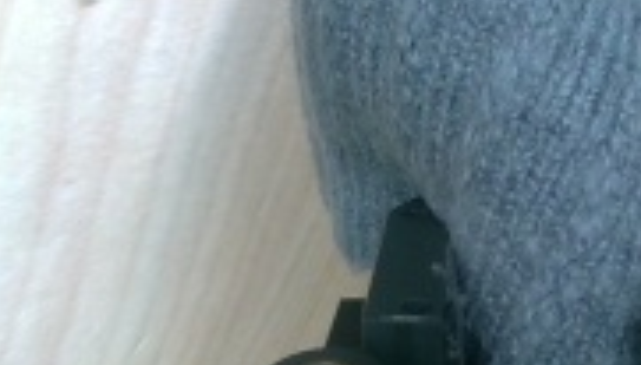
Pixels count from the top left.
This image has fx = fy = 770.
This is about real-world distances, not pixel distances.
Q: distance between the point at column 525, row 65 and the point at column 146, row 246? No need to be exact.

around 112 mm

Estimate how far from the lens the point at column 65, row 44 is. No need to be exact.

around 187 mm

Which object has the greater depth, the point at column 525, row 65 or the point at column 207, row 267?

the point at column 207, row 267

